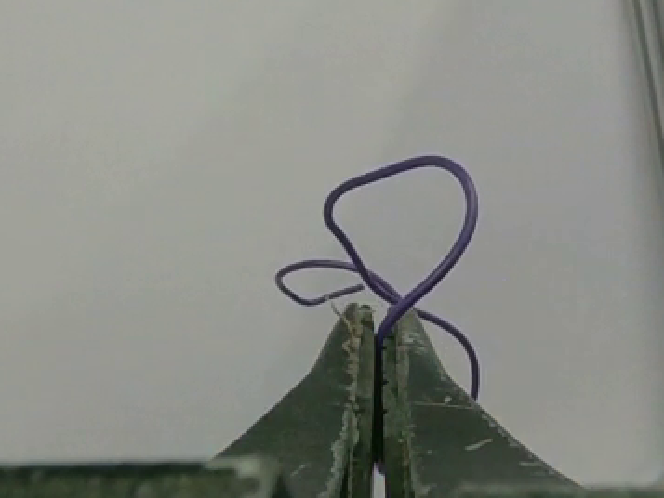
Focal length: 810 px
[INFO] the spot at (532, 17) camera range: 85 cm.
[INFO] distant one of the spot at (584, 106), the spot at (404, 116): The spot at (584, 106).
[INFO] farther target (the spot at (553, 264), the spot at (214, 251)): The spot at (553, 264).
